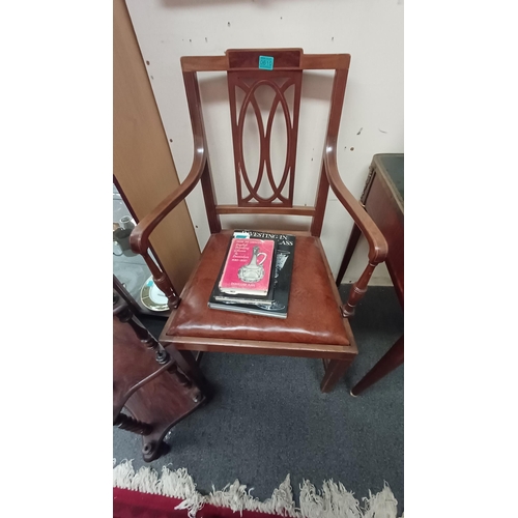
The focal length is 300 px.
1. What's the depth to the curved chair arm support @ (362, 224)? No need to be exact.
71 centimetres
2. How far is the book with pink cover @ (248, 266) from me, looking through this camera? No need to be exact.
86 centimetres
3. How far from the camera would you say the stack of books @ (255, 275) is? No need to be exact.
84 centimetres
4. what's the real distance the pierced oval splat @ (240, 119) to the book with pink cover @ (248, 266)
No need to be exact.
41 centimetres
